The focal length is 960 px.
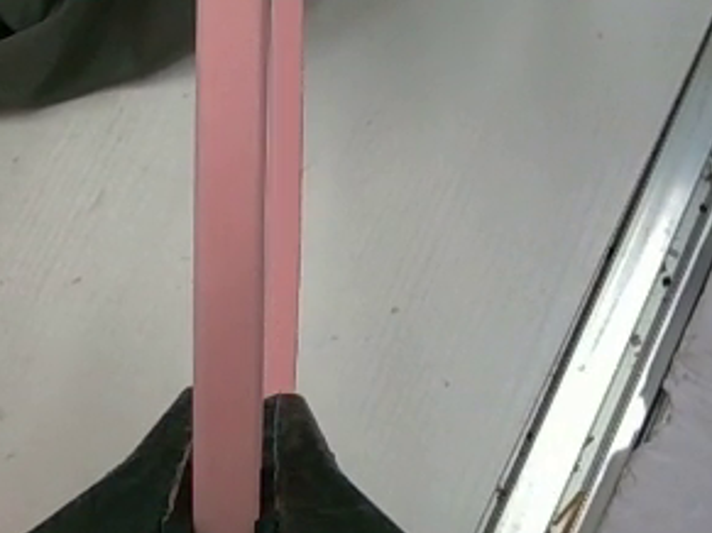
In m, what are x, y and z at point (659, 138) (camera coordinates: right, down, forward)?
(0.132, -0.056, 0.434)

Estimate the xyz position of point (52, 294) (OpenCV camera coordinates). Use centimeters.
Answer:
(-13.4, 1.2, 41.5)

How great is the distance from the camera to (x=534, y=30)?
44.2 centimetres

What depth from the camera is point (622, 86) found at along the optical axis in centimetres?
43.6

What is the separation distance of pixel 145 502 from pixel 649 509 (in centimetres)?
33.7

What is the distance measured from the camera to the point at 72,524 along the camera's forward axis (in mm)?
90

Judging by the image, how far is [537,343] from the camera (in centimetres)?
41.1

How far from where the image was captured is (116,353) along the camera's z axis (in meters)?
0.409

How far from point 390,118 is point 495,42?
5.9cm

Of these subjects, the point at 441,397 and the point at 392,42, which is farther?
the point at 392,42

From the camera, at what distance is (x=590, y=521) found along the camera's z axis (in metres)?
0.396

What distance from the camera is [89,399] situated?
0.405m

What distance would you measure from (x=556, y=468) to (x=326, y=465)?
0.310 metres

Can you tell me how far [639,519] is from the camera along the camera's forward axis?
393 millimetres

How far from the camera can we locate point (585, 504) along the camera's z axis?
39.8 cm

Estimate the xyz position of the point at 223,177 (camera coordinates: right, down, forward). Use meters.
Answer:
(-0.013, -0.009, 0.096)

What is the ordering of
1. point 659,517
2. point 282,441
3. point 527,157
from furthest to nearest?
point 527,157 → point 659,517 → point 282,441

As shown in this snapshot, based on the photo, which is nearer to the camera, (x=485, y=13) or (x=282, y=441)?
(x=282, y=441)

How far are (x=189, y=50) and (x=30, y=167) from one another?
9.0 centimetres

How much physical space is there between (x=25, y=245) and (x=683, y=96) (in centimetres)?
29.9

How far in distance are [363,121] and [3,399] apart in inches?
7.87

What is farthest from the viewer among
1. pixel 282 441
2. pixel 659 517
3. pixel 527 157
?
pixel 527 157

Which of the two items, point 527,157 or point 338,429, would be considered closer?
point 338,429
